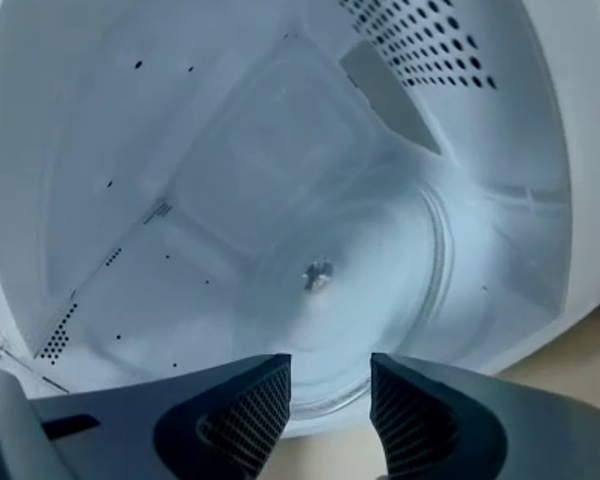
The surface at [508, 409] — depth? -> 0.037m
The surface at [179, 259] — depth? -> 0.303m
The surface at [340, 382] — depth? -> 0.135m
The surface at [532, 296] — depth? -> 0.071m
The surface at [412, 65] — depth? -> 0.062m
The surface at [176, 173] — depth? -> 0.284m
